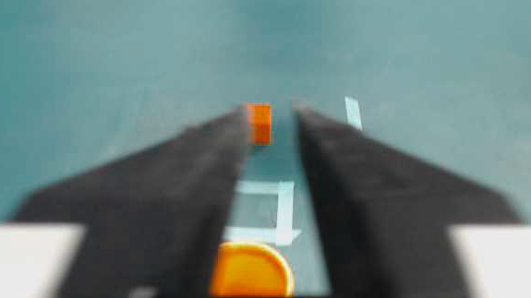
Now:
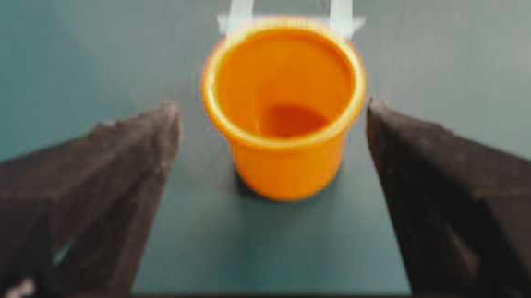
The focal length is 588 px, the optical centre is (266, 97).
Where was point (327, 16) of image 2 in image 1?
[274, 229]
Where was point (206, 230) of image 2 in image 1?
out of view
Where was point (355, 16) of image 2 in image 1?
[293, 229]
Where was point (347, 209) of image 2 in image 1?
out of view
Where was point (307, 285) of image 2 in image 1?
out of view
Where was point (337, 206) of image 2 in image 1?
out of view
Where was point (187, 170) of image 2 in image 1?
out of view
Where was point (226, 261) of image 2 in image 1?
out of view
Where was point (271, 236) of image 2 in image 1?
out of view
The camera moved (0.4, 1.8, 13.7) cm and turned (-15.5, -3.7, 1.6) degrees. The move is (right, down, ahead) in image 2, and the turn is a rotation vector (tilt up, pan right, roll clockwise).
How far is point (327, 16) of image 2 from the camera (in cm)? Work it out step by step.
Match in image 1: (274, 229)
Lens distortion: small
Without the rotation = (274, 229) rotated by (15.5, 3.7, -1.6) degrees = (313, 67)
Parallax in y = 67 - 16 = 51 px
Pixels from centre = 67 - 97 = -30 px
Depth = (focal length * move down - pixels from centre * move ahead) / parallax = (588 * 1.8 - (-30) * 13.7) / 51 = (1058.4 - (-411)) / 51 = 1469.4 / 51 = 28.8 cm
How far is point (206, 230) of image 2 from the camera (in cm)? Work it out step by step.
Match in image 1: out of view, so can't triangulate
Estimated depth ~ 22.3 cm
